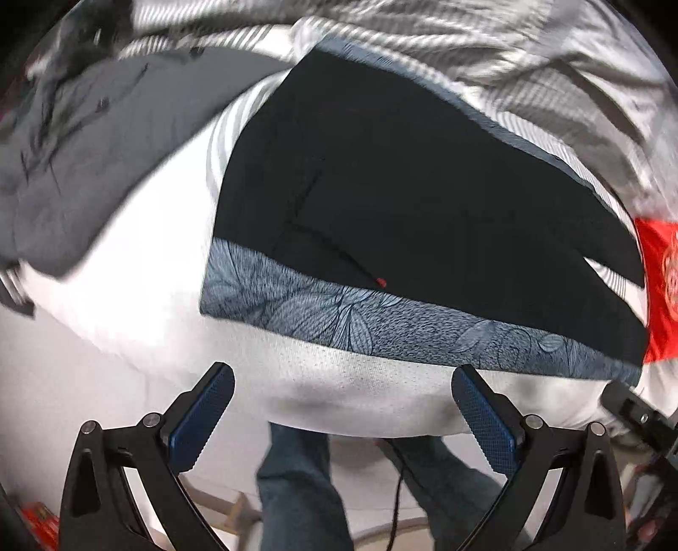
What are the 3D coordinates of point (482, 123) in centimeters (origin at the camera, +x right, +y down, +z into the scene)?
(19.3, -22.6, 27.6)

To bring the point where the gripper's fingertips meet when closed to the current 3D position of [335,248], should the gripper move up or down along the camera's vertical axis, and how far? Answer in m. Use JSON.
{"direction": "up", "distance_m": 0.063}

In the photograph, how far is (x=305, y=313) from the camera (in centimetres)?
18.9

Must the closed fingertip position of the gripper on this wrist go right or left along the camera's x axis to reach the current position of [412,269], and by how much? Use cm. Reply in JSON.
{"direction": "right", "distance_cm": 5.6}

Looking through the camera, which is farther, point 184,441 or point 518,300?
point 518,300

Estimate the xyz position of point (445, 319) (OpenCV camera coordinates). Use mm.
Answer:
(85, 28, 205)

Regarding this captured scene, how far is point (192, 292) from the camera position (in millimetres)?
191

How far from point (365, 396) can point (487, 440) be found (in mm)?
150

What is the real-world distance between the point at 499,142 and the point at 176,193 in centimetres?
39.8

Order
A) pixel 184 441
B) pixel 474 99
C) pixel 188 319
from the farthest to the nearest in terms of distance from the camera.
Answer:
pixel 474 99
pixel 188 319
pixel 184 441

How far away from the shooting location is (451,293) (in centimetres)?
21.1

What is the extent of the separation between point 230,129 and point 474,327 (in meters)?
0.305

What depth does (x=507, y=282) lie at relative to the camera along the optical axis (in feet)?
0.742

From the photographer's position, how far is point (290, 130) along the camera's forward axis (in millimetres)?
208

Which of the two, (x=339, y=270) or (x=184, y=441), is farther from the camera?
(x=339, y=270)

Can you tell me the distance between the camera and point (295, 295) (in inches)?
7.47

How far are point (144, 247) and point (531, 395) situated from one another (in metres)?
0.441

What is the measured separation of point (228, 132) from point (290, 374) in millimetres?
243

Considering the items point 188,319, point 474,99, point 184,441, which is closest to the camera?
point 184,441

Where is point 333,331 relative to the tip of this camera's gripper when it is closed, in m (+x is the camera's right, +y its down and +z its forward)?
(-0.008, -0.001, 0.062)

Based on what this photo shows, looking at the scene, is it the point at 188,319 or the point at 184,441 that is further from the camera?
the point at 188,319

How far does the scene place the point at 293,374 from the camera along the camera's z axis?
0.203 m

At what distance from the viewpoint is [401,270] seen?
205 millimetres

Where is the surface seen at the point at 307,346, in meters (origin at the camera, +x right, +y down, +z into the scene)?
(-0.029, 0.048, 0.201)

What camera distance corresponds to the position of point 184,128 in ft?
0.685

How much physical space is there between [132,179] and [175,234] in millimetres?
92

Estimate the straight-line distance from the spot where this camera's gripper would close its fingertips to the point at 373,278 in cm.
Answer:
8.2
